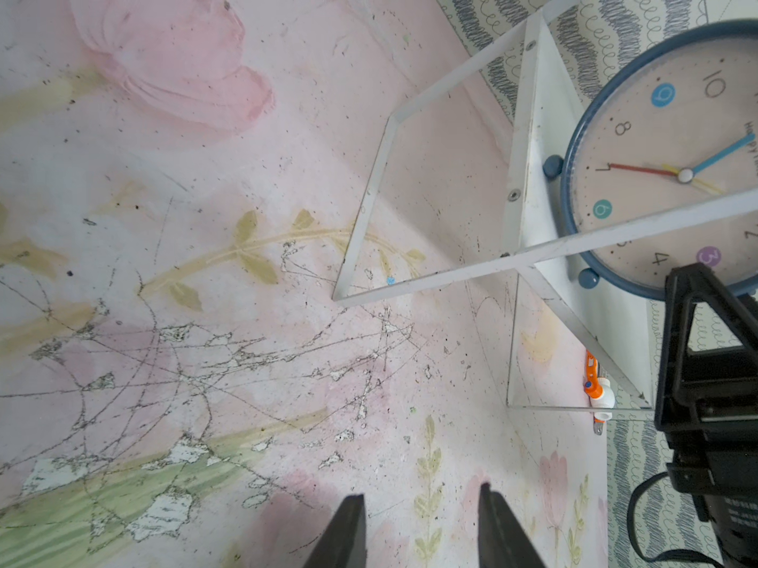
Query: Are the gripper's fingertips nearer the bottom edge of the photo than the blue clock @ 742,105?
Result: yep
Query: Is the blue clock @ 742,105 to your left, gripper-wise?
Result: nope
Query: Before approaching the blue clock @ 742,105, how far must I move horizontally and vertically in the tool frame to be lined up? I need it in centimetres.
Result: 15.3 centimetres to the right, 9.3 centimetres up
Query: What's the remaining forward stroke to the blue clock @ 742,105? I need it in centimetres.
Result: 13.3 centimetres
